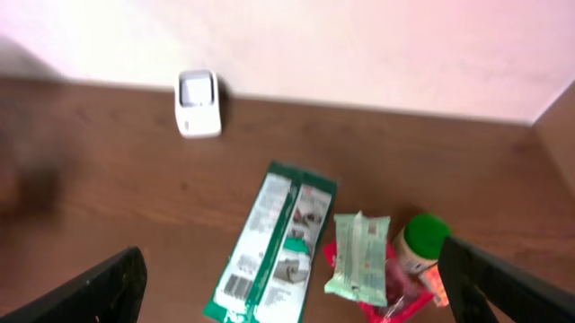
Measured along the approach axis, the fingertips are short of the barcode seen at column 238, row 285 by 9.8 inches.
In the pointing direction, the distance still to close between the jaws and the red packet is 9.3 inches.
Aligning the TCP with the red packet requires a shift to the right.
Measured sideways from the fingers, the position of the barcode seen at column 238, row 285 is 2.8 inches left.
